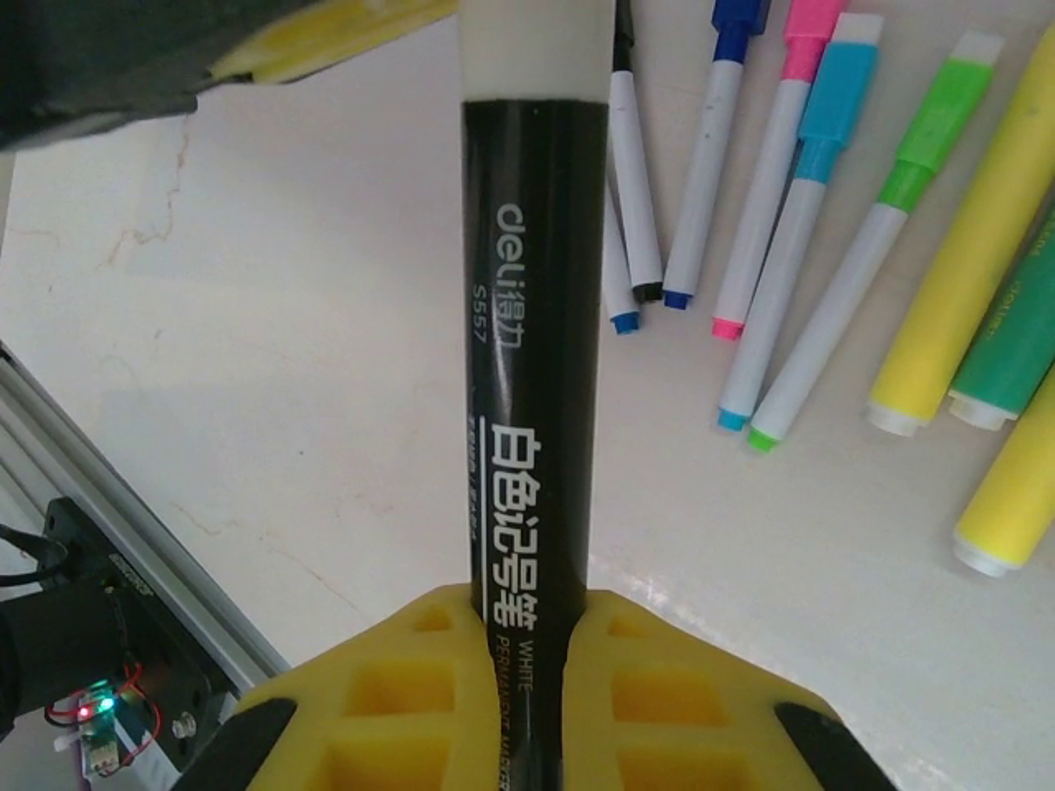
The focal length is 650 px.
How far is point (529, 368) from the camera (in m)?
0.066
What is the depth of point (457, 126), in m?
0.246
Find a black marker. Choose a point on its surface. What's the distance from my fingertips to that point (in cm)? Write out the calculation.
Where the fingertips would meet: pixel (533, 627), depth ≈ 9.4 cm
Black marker: pixel (536, 58), depth ≈ 5.8 cm
Forward = object depth - fingertip depth = 5.8 - 9.4 = -3.6 cm
Right of the fingertips ≈ 0.0 cm
Down from the fingertips ≈ -6.4 cm
Total distance = sqrt(forward^2 + right^2 + down^2) = sqrt((-3.6)^2 + 0.0^2 + (-6.4)^2) = 7.3 cm
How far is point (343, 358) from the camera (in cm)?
28.5
